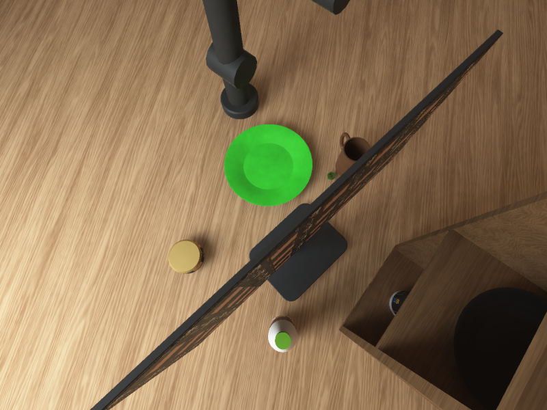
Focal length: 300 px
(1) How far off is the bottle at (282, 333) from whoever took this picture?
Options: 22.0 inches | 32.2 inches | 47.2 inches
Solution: 22.0 inches
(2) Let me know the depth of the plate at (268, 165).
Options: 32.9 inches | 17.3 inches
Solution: 32.9 inches
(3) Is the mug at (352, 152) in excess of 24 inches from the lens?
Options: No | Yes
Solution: Yes
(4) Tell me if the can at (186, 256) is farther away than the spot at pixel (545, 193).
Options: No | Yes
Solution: Yes
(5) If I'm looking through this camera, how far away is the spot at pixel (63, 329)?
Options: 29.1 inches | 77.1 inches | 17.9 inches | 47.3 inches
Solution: 29.1 inches
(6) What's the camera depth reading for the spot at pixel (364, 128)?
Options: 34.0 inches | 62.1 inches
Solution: 34.0 inches
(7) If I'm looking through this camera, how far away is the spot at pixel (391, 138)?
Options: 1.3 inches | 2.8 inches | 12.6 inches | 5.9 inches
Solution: 12.6 inches
